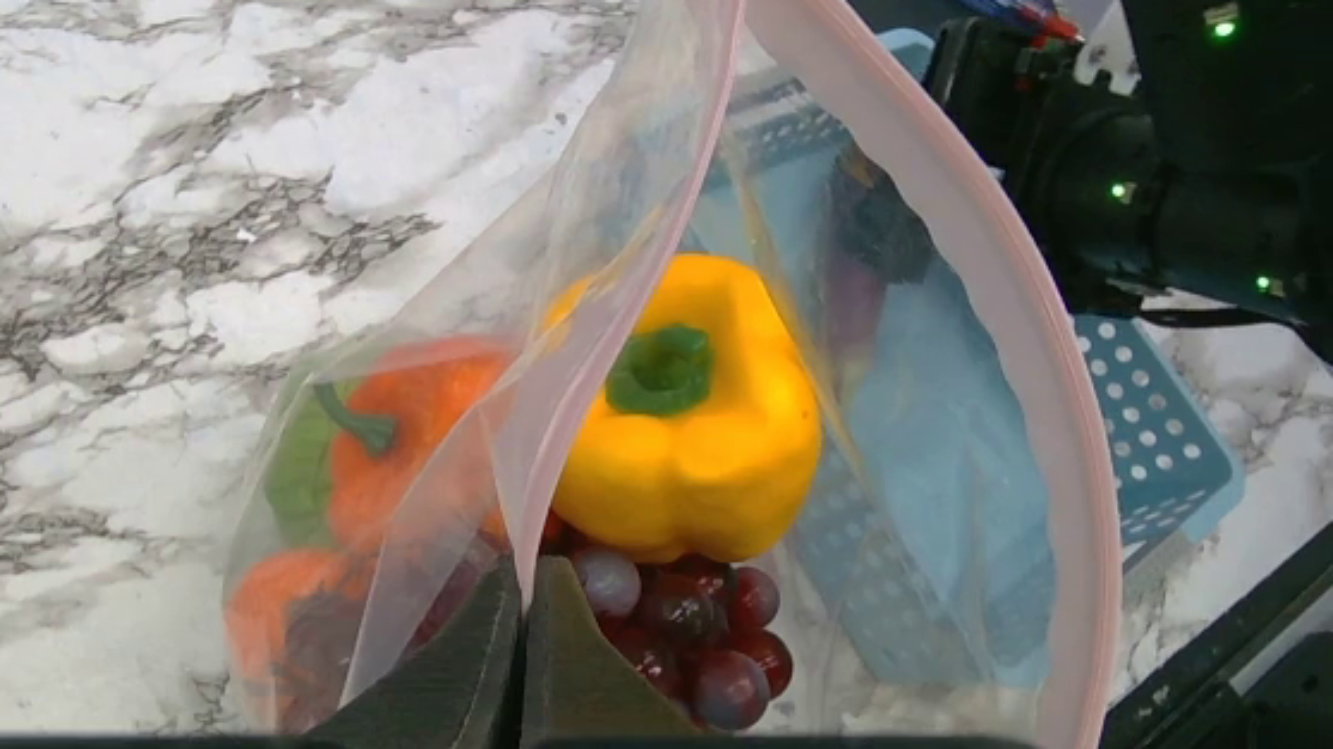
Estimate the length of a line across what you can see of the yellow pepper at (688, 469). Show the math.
Physical size ≈ 7.0 cm
Edge pixels: (644, 560), (772, 303)
Size in pixels = √((772 - 644)² + (560 - 303)²) = 287 px
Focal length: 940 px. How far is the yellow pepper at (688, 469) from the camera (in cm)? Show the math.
Depth = focal length · physical size / size in pixels = 940 · 7.0 / 287 = 22.9 cm
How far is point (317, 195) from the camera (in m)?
0.448
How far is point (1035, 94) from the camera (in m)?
0.354
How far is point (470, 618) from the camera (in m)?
0.114
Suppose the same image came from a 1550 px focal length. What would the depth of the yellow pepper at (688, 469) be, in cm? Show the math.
Depth = focal length · physical size / size in pixels = 1550 · 7.0 / 287 = 37.8 cm
